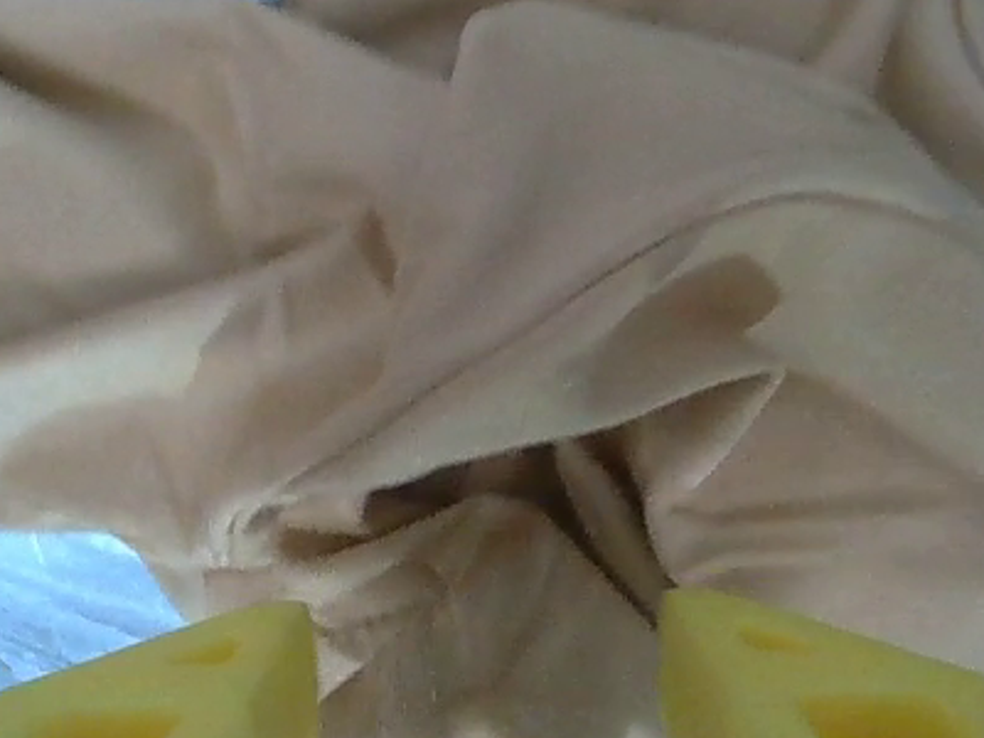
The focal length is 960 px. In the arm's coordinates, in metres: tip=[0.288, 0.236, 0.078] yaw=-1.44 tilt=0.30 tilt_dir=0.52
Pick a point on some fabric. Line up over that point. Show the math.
Fabric: pixel (717, 185)
Going straight down, the gripper lands at: (518, 491)
Gap right in the picture ≈ 0.024 m
Gap up in the picture ≈ 0.042 m
Picture right, in the arm's axes = (cos(yaw), sin(yaw)) = (cos(-1.44), sin(-1.44)) = (0.130, -0.991)
Picture up, in the arm's axes = (-sin(yaw), cos(yaw)) = (0.991, 0.130)
Move = gap right × picture right + gap up × picture up = 0.024 × (0.130, -0.991) + 0.042 × (0.991, 0.130) = (0.045, -0.018) m
Target = tip + move = (0.288, 0.236) + (0.045, -0.018) = (0.333, 0.218) m
Length of the move = √(0.045² + (-0.018)²) = 0.048 m
Lined up to begin with (within 0.02 m)? 0.048 ≥ 0.02, so no
